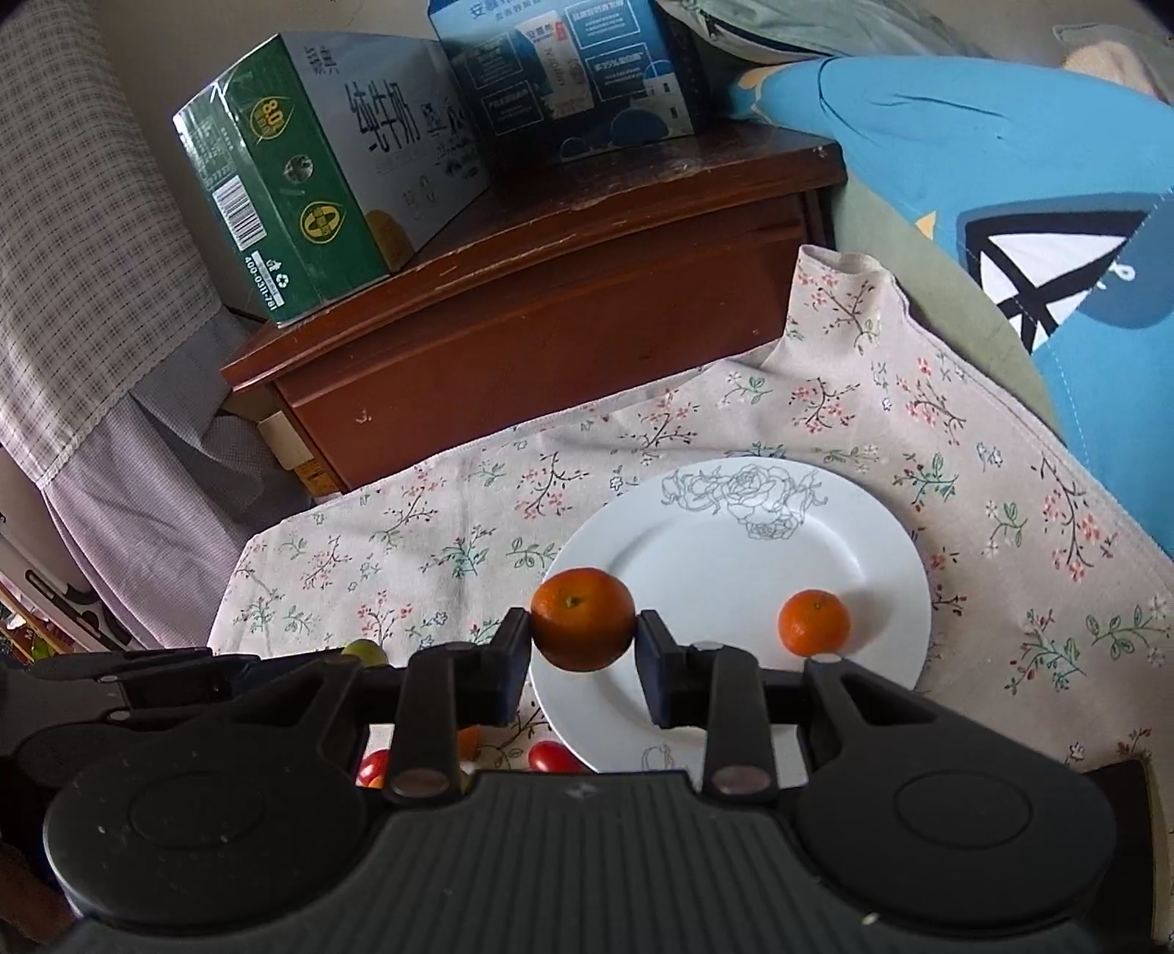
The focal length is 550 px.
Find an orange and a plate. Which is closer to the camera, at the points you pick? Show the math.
Orange: pixel (584, 617), depth: about 13.6 cm
Plate: pixel (866, 542), depth: about 25.3 cm
Compare the depths: 13.6 < 25.3
Closer: orange
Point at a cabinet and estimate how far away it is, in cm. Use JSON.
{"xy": [558, 323], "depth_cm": 37.5}
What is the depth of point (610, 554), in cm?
31.0
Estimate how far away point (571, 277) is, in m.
0.350
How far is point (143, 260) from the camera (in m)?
0.448
